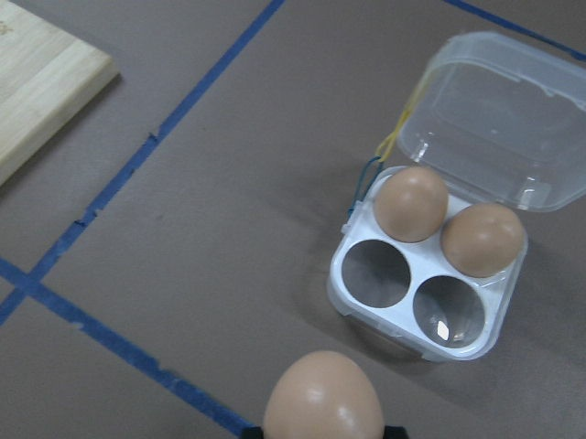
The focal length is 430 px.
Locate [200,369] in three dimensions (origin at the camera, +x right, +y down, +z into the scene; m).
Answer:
(-0.056, 0.089, 0.257)

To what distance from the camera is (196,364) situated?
0.846 ft

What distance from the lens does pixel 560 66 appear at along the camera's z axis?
18.4 centimetres

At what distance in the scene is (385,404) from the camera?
0.835ft

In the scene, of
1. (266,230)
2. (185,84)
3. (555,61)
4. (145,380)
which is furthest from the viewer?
(185,84)

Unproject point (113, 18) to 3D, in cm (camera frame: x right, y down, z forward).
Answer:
(-15.6, -17.6, 36.8)

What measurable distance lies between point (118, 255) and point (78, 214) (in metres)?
0.04

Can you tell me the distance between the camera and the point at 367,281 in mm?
271

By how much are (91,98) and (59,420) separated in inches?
8.98

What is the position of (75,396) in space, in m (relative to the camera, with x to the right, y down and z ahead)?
(-0.127, 0.102, 0.247)

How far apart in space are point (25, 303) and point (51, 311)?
0.02 meters

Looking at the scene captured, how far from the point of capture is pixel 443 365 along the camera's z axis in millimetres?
265

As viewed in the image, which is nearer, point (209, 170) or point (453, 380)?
point (453, 380)

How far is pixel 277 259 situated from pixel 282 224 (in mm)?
26

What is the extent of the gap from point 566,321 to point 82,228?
33.0cm

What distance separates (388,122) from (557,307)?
17.9 centimetres

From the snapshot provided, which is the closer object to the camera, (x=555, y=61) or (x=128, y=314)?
(x=555, y=61)

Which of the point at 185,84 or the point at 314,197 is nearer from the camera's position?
the point at 314,197

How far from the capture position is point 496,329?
0.25 metres

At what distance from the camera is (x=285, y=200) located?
0.31 metres

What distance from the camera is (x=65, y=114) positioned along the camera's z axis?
0.32m

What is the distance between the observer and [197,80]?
34.5cm

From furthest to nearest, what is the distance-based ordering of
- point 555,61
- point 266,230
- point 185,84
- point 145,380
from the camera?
1. point 185,84
2. point 266,230
3. point 145,380
4. point 555,61
